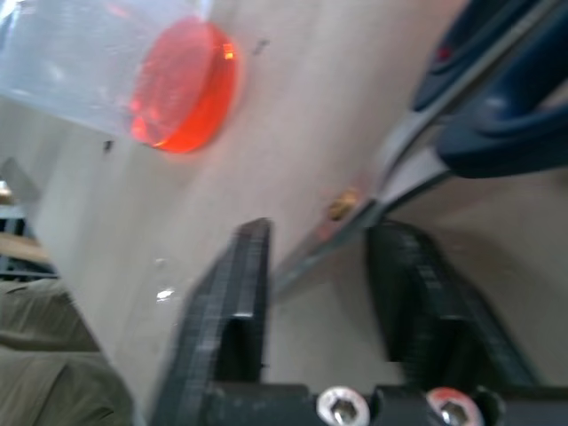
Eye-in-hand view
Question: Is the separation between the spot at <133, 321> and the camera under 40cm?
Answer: Yes

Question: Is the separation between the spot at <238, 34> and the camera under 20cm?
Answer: Yes

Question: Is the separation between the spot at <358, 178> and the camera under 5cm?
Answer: No

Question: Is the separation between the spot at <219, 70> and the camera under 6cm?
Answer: No

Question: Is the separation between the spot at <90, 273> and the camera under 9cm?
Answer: No

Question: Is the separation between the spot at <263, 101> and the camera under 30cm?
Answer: Yes

